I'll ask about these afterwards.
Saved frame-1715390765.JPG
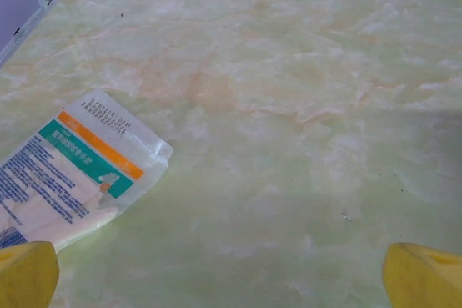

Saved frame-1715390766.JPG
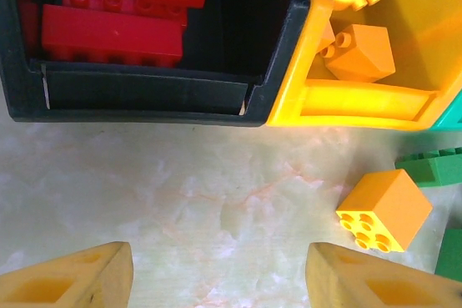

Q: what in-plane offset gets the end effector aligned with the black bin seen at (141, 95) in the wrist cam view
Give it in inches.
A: left: 1.4 and up: 0.6
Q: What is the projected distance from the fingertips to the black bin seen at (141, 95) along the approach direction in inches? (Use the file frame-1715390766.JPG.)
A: 2.7
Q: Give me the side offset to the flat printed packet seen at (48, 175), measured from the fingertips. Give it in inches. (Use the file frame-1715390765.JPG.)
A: left: 4.0
